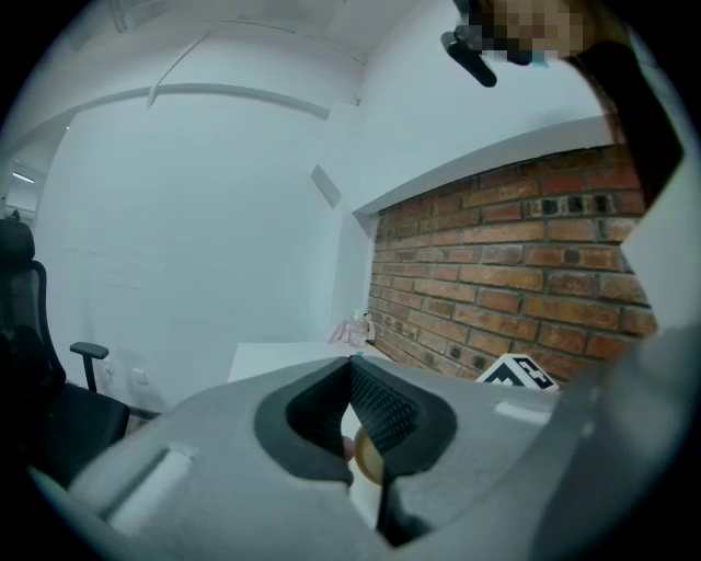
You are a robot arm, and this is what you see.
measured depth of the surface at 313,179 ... 845 mm
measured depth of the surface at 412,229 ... 642 mm
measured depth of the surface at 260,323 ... 766 mm
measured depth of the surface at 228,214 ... 670 mm
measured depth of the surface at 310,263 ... 869 mm
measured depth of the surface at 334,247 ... 824 mm
